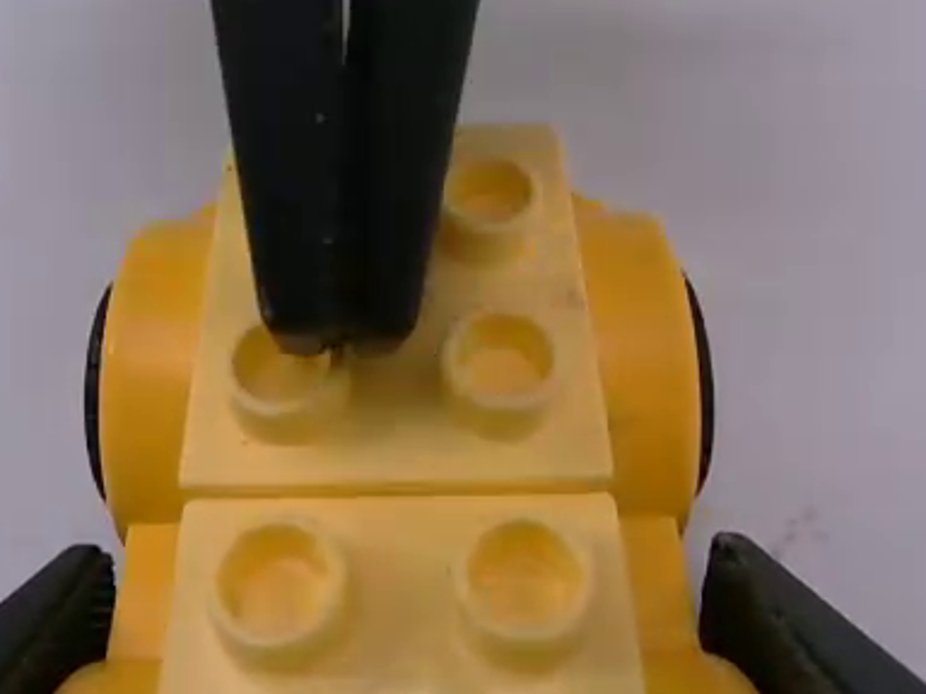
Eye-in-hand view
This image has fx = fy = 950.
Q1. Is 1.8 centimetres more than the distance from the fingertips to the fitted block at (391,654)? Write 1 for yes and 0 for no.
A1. 0

